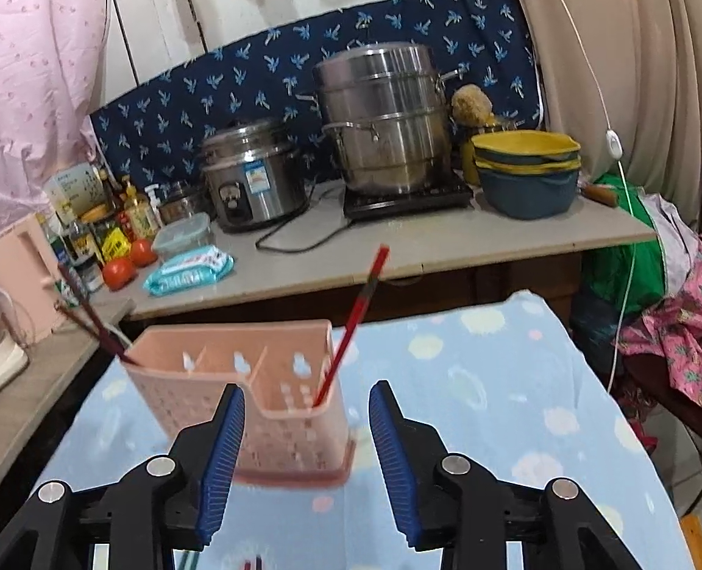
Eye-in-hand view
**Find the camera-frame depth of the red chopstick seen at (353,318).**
0.273 meters

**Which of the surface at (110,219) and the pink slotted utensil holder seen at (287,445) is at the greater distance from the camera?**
The surface at (110,219)

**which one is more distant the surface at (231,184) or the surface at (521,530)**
The surface at (231,184)

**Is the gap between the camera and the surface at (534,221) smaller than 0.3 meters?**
No

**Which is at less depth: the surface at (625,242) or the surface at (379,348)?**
The surface at (379,348)

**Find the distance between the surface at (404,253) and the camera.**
0.653 meters

